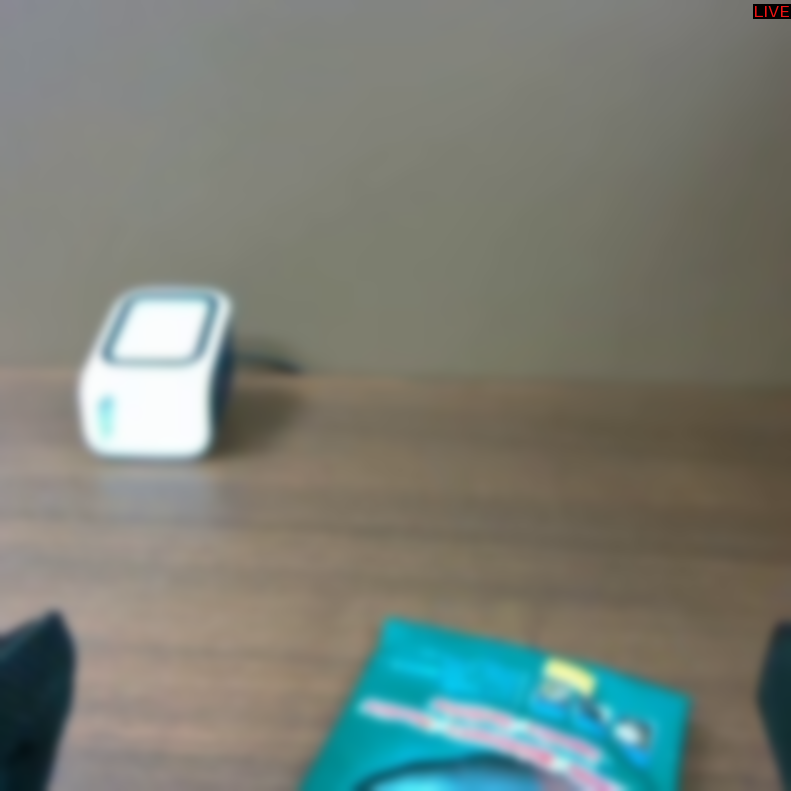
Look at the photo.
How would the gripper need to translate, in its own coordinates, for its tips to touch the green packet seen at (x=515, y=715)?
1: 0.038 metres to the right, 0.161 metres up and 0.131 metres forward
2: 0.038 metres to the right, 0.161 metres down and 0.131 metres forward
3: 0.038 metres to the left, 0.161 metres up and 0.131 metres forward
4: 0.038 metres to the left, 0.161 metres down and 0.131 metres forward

2: 0.038 metres to the right, 0.161 metres down and 0.131 metres forward

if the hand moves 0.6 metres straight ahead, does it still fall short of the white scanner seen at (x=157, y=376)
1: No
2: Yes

1: No

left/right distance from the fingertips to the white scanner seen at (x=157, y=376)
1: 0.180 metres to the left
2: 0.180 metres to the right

1: 0.180 metres to the left

